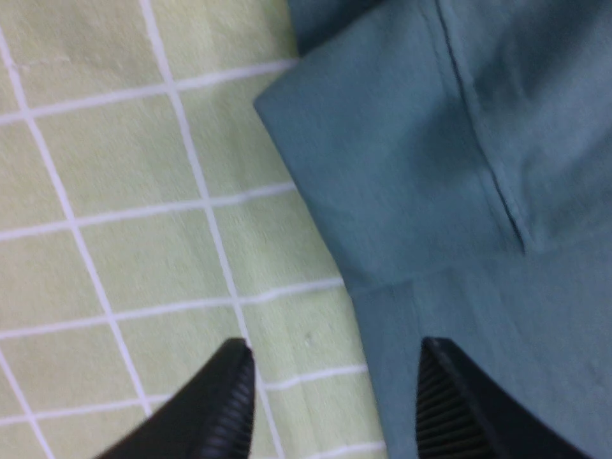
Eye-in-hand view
If you measured straight from the spot at 259,427 to the spot at 555,370 with a ruler, what would you get? Answer in millimetres. -> 118 mm.
If you measured straight from the spot at 415,357 to the spot at 64,371 with a ruler, what would you get? Answer in millimetres. -> 135 mm.
If you measured straight from the spot at 427,183 to the spot at 347,142 with a ruler, what would you get? Answer in millimetres. -> 30 mm.
